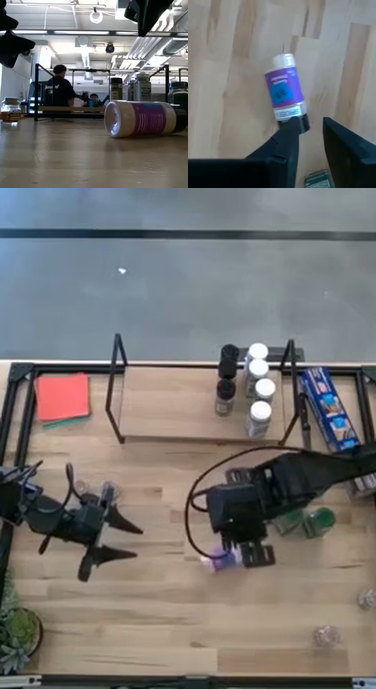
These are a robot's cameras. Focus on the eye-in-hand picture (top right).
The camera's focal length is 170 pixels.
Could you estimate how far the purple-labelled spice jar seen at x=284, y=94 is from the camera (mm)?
Maybe 222 mm.
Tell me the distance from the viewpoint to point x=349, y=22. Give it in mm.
254 mm.
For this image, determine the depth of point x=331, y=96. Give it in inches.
About 10 in from the camera.
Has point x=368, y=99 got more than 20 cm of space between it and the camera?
Yes.
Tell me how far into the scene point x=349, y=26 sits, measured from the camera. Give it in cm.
That's 25 cm.
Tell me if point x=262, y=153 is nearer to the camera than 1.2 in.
No.
